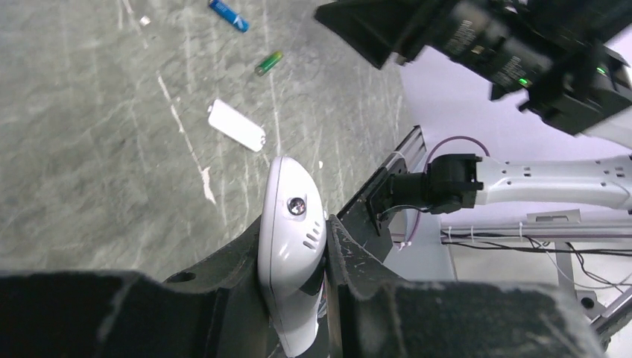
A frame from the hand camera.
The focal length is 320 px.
Camera-to-spot at pixel (236, 130) range?
Options: 49cm | 30cm | 19cm | 12cm
-> 30cm
I'd like the distance from the camera to the spot at pixel (350, 183).
Options: 48cm | 88cm
-> 48cm
If I'm looking through this camera, how far away is the spot at pixel (486, 19)?
Options: 72cm | 44cm | 27cm
-> 27cm
Which is the closer of the two, the spot at pixel (161, 240) or the spot at pixel (19, 257)?
Options: the spot at pixel (161, 240) | the spot at pixel (19, 257)
-> the spot at pixel (19, 257)
How far away from the viewer does the spot at pixel (495, 178) sit?
Options: 15cm | 8cm | 26cm | 47cm
-> 47cm
The spot at pixel (92, 338) is how far from the camera?
Options: 3cm | 2cm
-> 3cm
